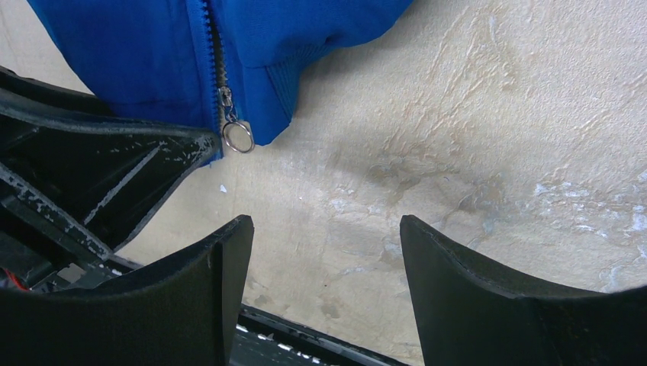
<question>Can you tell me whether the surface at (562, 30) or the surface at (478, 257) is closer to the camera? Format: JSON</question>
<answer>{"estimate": "surface at (478, 257)"}</answer>
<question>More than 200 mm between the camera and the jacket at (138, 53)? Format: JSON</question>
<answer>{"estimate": false}</answer>
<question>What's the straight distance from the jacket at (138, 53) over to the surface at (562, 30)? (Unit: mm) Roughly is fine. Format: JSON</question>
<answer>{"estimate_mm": 184}</answer>
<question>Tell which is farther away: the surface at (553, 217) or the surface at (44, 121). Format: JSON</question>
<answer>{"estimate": "surface at (553, 217)"}</answer>
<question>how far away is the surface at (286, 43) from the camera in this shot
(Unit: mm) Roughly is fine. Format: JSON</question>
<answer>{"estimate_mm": 117}</answer>
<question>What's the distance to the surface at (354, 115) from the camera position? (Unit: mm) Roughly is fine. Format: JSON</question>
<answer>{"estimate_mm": 164}</answer>
